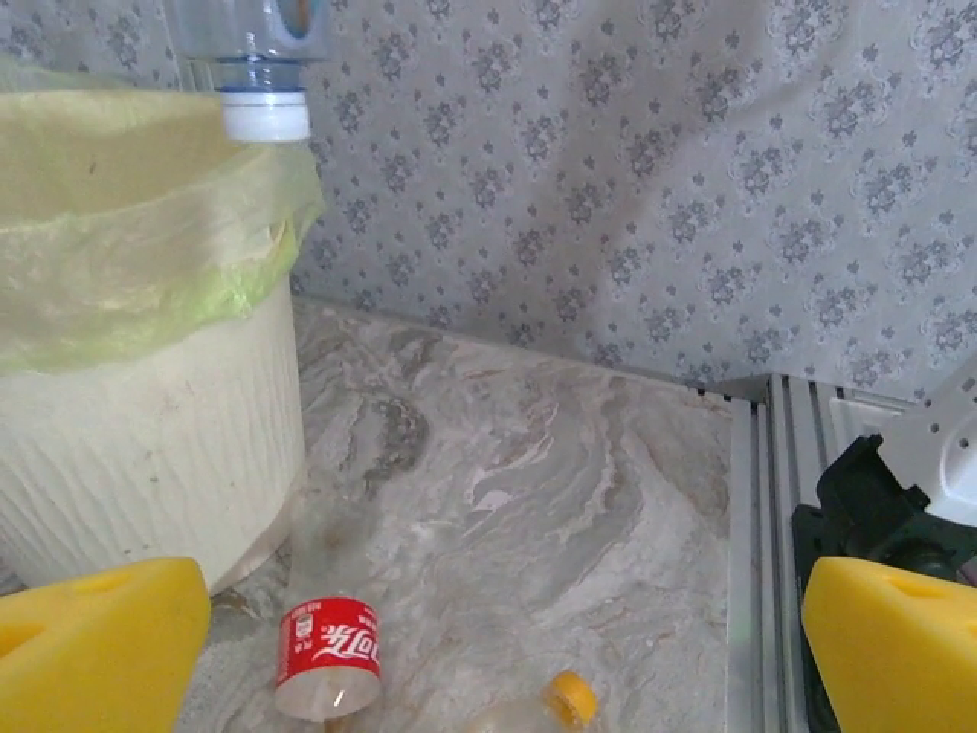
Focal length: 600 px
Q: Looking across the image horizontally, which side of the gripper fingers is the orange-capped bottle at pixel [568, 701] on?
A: Right
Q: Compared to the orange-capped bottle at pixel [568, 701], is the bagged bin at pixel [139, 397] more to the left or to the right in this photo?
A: Left
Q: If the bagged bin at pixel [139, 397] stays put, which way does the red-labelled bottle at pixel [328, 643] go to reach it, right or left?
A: Left
